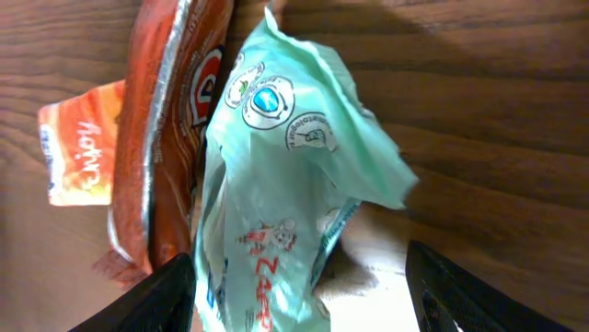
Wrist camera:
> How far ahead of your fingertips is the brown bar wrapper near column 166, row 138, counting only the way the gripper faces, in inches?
0.7 in
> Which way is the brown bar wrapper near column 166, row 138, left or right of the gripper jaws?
left
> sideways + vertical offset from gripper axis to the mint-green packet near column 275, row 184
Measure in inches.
left 0.2 in and up 1.3 in
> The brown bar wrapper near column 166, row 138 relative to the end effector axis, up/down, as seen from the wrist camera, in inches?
up 1.5 in
